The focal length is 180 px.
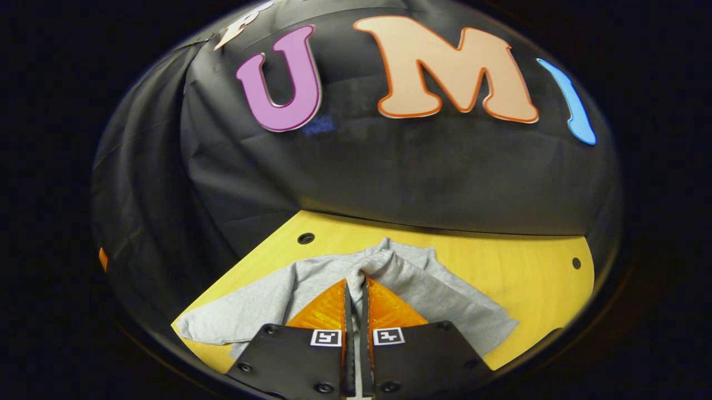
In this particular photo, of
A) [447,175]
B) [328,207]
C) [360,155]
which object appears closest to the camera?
[447,175]

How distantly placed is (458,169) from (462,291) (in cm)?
27.9

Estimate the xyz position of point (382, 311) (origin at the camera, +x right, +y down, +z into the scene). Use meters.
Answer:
(0.015, 0.070, 0.084)

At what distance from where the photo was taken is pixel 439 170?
0.34m

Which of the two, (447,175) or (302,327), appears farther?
(447,175)

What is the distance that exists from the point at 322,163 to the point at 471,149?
1.146 ft

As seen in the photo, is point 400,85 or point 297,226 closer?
point 400,85

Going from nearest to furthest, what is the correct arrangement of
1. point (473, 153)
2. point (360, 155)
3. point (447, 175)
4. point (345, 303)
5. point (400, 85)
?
point (345, 303) → point (400, 85) → point (473, 153) → point (447, 175) → point (360, 155)

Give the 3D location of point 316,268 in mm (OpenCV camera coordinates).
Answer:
(-93, 169, 382)

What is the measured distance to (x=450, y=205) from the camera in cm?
37.9

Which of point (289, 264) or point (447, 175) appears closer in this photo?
point (447, 175)

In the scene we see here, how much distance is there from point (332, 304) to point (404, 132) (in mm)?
346

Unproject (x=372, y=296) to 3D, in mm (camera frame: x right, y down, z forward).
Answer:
(11, 70, 104)

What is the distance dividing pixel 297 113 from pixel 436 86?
0.31 meters

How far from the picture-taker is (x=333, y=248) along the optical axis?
466 millimetres

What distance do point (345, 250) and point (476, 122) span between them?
0.46 m

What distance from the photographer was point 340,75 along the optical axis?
275 millimetres

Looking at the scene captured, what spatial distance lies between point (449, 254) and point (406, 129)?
0.34 metres

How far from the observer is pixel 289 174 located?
0.49 m

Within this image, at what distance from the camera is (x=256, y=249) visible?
1.594ft

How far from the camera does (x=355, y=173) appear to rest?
427mm

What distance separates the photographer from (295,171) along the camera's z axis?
0.48 m

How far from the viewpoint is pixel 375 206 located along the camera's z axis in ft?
1.54
